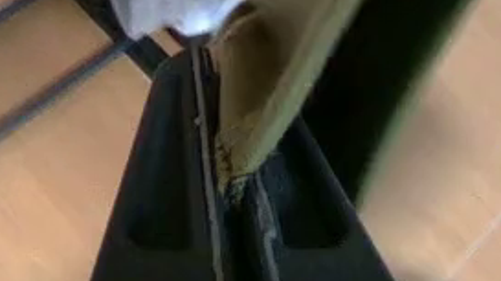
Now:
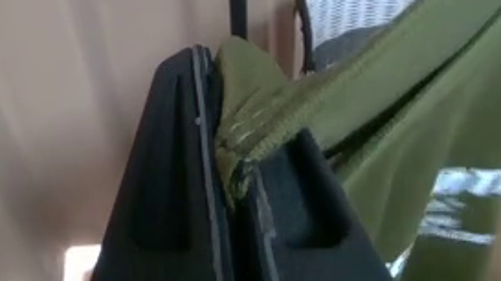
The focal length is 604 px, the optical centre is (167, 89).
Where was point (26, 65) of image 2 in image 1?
out of view
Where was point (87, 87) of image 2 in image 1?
out of view
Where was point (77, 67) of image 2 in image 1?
out of view
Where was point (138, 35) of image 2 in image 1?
out of view
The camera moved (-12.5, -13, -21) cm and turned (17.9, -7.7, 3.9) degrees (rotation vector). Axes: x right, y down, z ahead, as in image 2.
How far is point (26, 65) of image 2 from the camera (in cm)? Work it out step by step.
Match in image 1: out of view, so can't triangulate
Estimated depth ≈ 84.3 cm
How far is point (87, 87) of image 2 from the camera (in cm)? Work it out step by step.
Match in image 1: out of view, so can't triangulate
Estimated depth ≈ 91.8 cm
